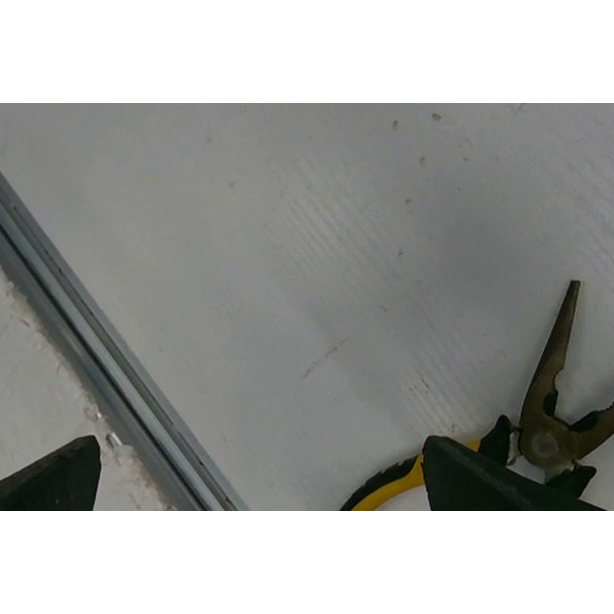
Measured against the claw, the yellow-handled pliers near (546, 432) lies right.
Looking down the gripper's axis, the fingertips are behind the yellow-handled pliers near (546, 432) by 2.9 cm.
